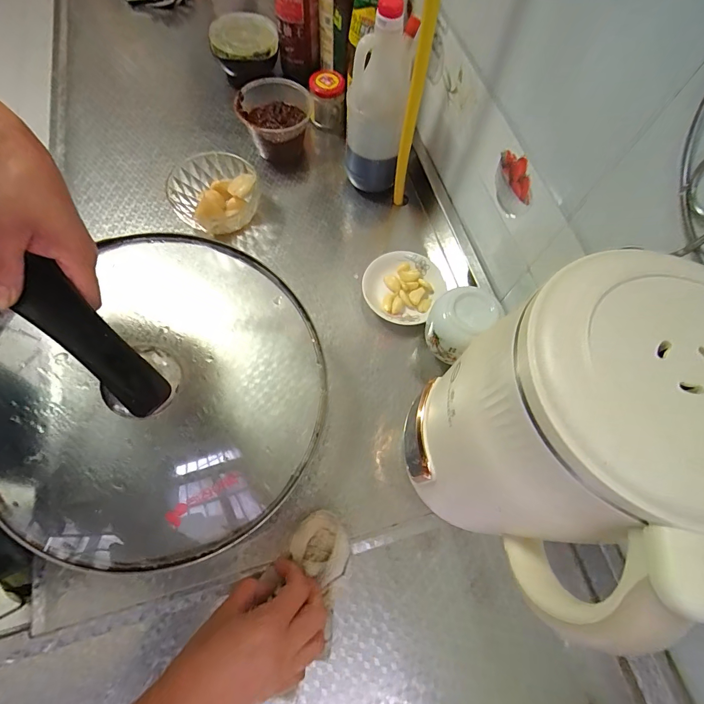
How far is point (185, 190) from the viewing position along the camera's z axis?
52.1 centimetres

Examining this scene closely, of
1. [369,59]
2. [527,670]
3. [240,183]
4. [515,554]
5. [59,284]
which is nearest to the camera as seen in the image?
[515,554]

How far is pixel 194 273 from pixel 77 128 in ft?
1.080

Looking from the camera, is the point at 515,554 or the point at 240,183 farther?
the point at 240,183

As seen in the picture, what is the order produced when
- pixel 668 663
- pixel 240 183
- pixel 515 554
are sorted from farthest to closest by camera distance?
pixel 240 183 → pixel 668 663 → pixel 515 554

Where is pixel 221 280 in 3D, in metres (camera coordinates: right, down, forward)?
(-0.184, -0.101, 0.516)

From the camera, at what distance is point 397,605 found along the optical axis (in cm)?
68.7

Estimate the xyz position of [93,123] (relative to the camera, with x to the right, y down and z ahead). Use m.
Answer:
(-0.416, -0.367, 0.589)

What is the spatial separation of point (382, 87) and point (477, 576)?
0.812m

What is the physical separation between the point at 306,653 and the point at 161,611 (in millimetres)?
155

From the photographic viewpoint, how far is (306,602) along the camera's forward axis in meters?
0.325

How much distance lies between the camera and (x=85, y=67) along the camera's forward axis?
5.073 feet

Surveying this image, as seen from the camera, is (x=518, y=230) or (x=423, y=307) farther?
(x=423, y=307)

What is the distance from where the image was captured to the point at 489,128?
1.299 ft

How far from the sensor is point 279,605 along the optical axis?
0.305m

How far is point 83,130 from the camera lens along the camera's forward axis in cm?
58.1

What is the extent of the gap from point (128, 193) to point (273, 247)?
0.773ft

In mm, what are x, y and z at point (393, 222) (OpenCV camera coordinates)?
(63, -197, 555)

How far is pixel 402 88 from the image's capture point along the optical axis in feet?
1.363

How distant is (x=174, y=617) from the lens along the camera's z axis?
35.3 cm

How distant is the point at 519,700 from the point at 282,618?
605mm

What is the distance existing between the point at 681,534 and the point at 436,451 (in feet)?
0.577

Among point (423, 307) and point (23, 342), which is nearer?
point (423, 307)
